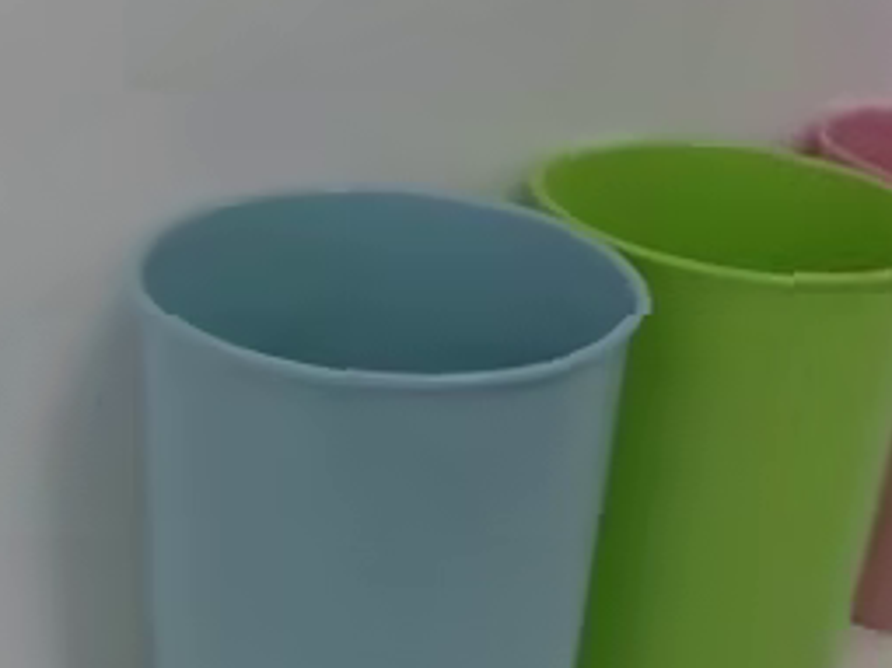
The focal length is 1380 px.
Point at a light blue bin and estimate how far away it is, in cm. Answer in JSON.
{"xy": [379, 561], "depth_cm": 40.0}
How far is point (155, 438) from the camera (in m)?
0.426
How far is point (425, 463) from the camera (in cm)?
38.7
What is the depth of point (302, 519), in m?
0.394
